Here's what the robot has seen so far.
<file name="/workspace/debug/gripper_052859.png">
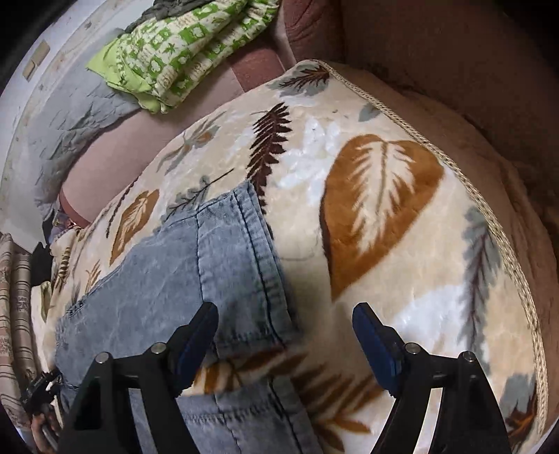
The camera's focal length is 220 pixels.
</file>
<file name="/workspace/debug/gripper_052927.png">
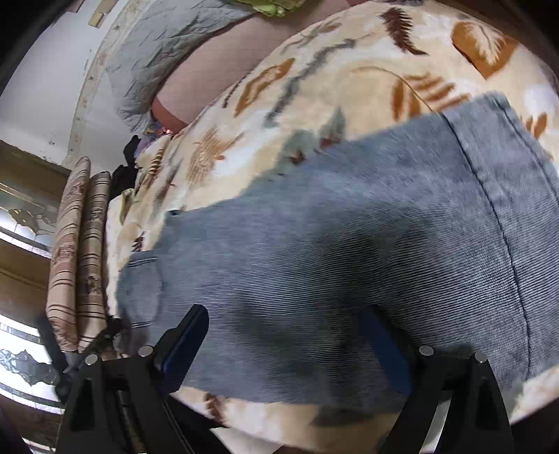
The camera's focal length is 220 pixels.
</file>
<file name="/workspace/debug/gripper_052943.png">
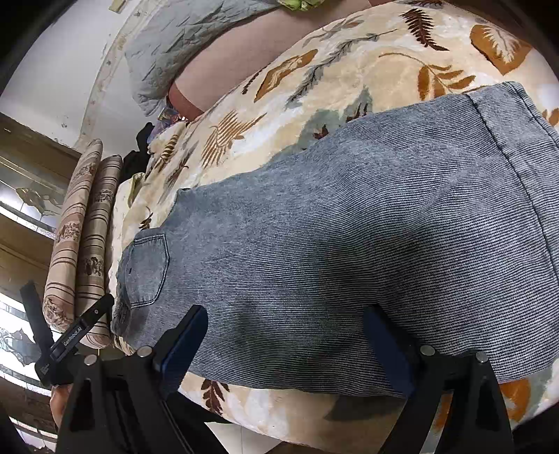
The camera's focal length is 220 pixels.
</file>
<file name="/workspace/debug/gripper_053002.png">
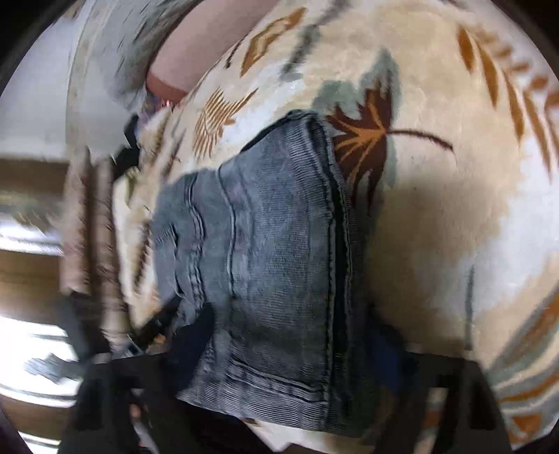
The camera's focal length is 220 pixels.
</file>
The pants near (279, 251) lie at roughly 4.5 inches from the camera.
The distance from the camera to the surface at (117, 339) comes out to 17.8 inches.
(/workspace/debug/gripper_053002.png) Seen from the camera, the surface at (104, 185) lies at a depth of 22.3 inches.
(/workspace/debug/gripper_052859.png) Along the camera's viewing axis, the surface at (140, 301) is 6.6 inches out.
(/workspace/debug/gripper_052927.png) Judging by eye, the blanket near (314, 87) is 8.0 inches from the camera.
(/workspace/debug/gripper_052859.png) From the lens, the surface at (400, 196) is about 6.0 inches away.
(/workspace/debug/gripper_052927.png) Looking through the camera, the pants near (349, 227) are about 5.1 inches away.
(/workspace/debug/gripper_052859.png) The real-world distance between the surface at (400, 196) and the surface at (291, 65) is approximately 17.0 inches.
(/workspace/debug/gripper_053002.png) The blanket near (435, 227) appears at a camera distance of 3.2 inches.
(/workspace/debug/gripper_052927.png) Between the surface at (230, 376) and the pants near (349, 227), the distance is 6.1 inches.
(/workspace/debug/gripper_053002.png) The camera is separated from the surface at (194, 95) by 15.0 inches.
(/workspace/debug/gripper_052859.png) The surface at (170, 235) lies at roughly 8.2 inches from the camera.
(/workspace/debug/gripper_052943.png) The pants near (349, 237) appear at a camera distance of 4.7 inches.
